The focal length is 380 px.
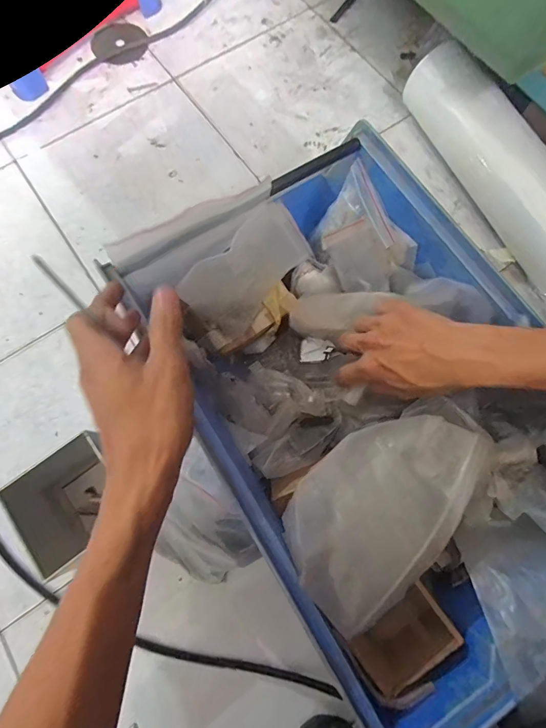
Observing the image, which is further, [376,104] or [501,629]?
[376,104]

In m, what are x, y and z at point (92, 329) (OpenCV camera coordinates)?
(-0.115, -0.022, 0.244)

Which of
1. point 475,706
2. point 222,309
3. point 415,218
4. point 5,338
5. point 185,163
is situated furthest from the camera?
point 185,163

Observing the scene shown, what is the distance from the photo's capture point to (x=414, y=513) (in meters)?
0.310

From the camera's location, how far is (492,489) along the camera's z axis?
0.356m

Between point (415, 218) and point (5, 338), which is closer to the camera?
point (415, 218)

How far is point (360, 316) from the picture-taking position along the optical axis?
0.407m

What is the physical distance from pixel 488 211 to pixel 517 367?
15.30 inches

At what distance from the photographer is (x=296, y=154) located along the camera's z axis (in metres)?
0.639

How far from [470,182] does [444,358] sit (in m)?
0.405

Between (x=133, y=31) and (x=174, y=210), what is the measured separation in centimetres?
41.8

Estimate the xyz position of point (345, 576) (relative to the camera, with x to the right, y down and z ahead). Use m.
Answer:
(0.055, 0.162, 0.292)

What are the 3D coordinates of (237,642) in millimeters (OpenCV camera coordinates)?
(-42, 331, 454)

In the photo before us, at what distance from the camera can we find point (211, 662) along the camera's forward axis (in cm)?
44.6

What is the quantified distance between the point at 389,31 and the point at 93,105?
1.819 feet

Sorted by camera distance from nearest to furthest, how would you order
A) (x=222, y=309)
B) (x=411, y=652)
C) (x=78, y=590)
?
(x=78, y=590) → (x=411, y=652) → (x=222, y=309)

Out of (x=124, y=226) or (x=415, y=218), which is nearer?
(x=415, y=218)

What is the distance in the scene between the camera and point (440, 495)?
1.044 feet

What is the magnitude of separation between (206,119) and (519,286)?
0.571m

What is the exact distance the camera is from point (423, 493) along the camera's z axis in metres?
0.319

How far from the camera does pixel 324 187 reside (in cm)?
50.9

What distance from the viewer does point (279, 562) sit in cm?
29.1

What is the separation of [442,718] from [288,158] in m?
0.705
